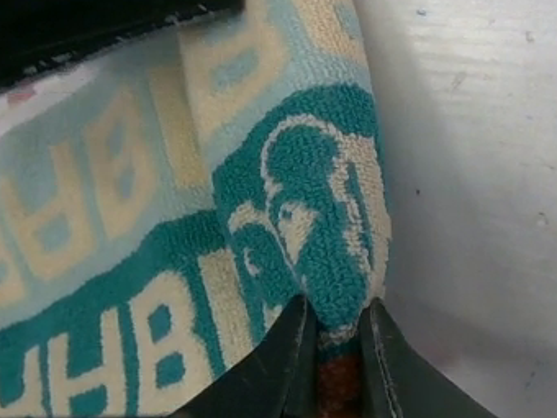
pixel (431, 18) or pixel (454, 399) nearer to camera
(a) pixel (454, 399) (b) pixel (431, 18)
a
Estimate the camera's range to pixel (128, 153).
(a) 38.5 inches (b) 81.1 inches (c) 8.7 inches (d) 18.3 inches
c
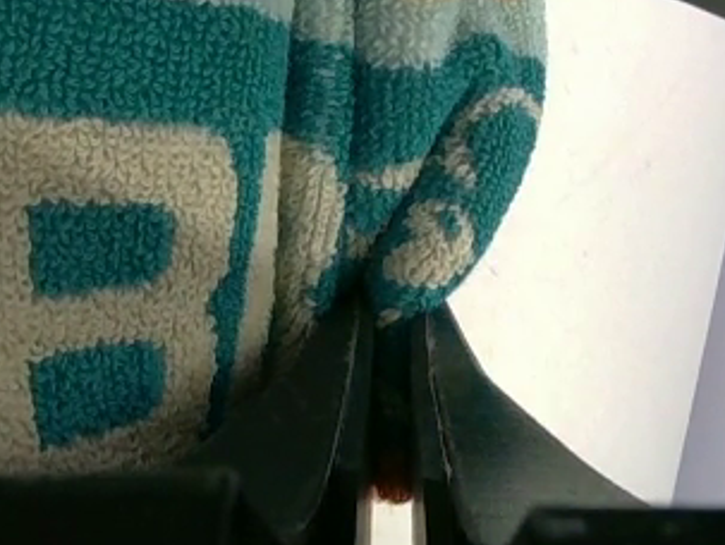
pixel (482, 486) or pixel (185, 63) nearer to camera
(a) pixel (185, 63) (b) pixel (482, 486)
b
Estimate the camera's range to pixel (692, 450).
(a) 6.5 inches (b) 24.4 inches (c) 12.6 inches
b
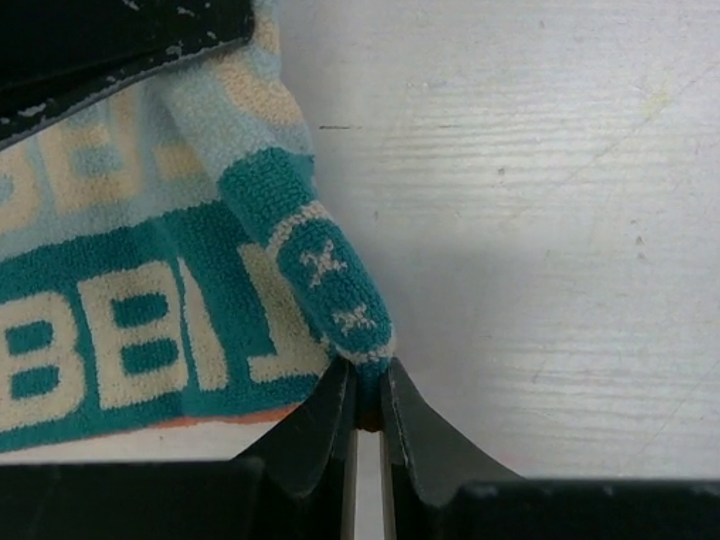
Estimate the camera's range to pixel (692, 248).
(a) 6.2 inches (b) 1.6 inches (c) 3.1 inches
a
